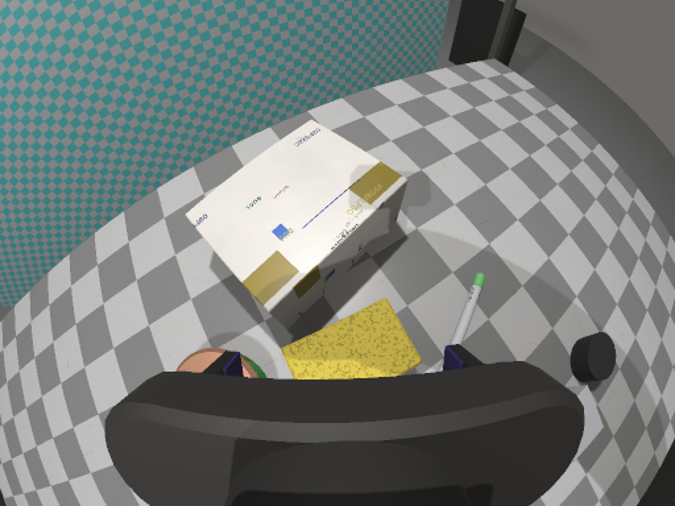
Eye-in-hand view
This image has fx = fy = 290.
Query: Measure how far the cap sits above or below the gripper's centerline in the wrist view. Give it in inches.
Result: Move 1.9 inches down.
Query: In the approach direction, what's the distance between the fingertips and the sponge at (355, 348) (inches)?
Result: The sponge at (355, 348) is 2.8 inches ahead.
Query: In this wrist-cam shot, is the box at (299, 218) on the left or the right side of the fingers?
Result: Should be left.
Query: How far in front of the end effector tip, along its axis, is the pen (inches)?
Result: Estimated 4.1 inches.
Query: Is 5.7 inches more than the distance from the fingertips to the spot at pixel (83, 301)? (yes/no)
Result: no
Query: Would the box at (299, 218) remain out ahead of the end effector after it moves 7 inches forward? (yes/no)
Result: no
Query: From the tips of the fingers, how far is it to the spot at pixel (310, 344) (inches)?
Result: Estimated at 3.1 inches.
Query: The cap — left of the gripper or not? (yes/no)
Result: no
